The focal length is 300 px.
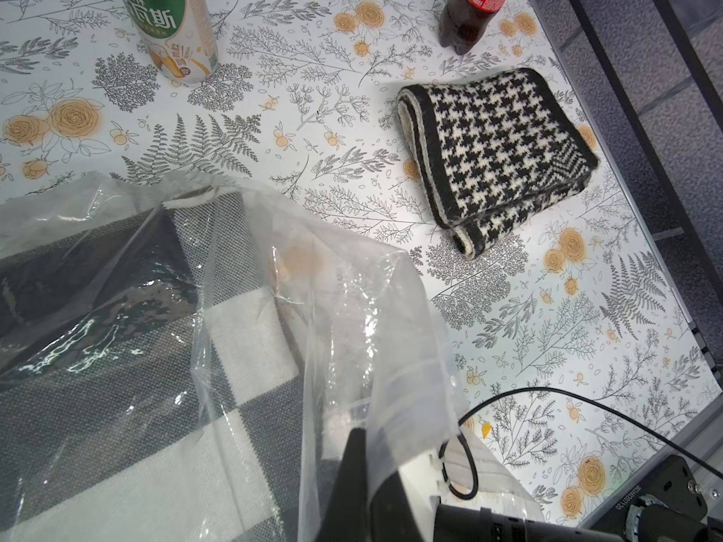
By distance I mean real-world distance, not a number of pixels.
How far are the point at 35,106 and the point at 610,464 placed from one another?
0.71 metres

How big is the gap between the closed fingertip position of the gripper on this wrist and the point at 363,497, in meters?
0.03

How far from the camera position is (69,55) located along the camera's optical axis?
11.88 inches

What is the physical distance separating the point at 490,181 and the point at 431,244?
9.3 cm

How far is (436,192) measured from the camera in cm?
33.1

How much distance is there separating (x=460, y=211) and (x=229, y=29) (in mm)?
329

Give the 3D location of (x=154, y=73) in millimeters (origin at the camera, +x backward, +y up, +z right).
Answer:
(-319, 194, -218)

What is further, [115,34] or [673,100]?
[673,100]

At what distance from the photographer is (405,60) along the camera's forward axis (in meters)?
0.41

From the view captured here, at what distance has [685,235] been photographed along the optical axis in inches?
18.77

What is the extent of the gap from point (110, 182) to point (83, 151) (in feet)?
0.12

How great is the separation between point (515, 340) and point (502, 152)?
210 mm

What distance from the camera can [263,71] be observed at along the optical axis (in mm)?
351

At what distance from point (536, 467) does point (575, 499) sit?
59 millimetres

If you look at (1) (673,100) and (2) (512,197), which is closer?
(2) (512,197)

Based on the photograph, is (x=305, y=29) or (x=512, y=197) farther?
(x=305, y=29)

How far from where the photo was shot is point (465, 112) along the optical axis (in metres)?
0.35

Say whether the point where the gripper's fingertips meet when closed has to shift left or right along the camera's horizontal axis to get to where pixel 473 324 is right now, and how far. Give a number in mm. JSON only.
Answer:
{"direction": "right", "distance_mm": 131}

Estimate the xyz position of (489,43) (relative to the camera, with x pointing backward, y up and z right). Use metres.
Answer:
(-0.453, 0.320, 0.192)

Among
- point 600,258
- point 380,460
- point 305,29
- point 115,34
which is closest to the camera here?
point 380,460

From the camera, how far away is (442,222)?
0.33m

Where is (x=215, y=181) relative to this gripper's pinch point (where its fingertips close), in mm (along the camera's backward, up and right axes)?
(-217, 136, -151)

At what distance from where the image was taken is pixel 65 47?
0.30 meters

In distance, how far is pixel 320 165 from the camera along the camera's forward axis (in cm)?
34.7

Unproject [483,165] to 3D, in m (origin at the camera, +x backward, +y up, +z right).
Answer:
(-0.349, 0.113, 0.141)

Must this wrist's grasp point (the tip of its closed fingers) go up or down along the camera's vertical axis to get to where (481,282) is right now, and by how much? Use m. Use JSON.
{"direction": "up", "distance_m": 0.037}

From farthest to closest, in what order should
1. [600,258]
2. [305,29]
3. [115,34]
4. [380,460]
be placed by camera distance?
[600,258], [305,29], [115,34], [380,460]
